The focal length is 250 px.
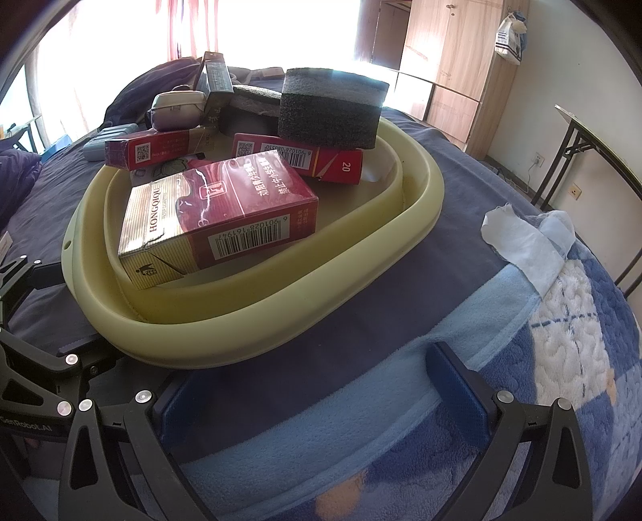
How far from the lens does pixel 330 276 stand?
9.9 cm

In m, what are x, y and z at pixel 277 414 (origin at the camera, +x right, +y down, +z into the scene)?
(-0.023, 0.069, 0.107)

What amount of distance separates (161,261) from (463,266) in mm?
195

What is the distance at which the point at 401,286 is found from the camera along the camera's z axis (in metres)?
0.155

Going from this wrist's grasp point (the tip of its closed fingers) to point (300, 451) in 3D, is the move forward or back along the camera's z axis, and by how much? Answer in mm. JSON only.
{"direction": "back", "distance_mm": 34}

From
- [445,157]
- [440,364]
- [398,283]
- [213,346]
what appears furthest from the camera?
[445,157]

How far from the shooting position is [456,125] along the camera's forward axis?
1.250 meters

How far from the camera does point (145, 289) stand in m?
0.104

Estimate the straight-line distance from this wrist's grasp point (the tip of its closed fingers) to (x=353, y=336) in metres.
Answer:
0.015

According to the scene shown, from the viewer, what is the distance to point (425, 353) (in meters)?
0.124

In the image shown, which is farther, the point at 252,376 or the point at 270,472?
the point at 252,376

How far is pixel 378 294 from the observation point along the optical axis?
0.493 ft

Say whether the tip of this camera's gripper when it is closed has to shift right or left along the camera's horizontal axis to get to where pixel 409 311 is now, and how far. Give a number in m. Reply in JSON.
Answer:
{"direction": "right", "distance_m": 0.050}

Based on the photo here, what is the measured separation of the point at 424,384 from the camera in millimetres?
115

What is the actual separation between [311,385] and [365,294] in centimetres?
6.3

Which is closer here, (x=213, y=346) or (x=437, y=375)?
(x=213, y=346)

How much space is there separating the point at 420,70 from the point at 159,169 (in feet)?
6.114

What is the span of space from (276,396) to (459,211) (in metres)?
0.216

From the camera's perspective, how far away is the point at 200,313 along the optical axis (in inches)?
4.23

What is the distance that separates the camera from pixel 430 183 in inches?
5.80

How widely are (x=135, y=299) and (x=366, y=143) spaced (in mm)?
183

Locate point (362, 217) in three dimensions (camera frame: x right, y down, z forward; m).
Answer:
(0.021, -0.031, 0.135)

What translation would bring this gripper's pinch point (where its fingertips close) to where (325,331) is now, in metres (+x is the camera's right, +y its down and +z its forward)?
(0.000, -0.005, 0.005)

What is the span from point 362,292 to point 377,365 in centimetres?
4.6

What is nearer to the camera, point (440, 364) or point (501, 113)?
point (440, 364)

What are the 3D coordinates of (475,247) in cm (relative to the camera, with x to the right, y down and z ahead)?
(12.6, -2.2, 18.0)

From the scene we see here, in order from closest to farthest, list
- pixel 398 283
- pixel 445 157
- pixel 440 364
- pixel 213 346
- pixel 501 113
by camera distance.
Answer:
pixel 213 346
pixel 440 364
pixel 398 283
pixel 445 157
pixel 501 113
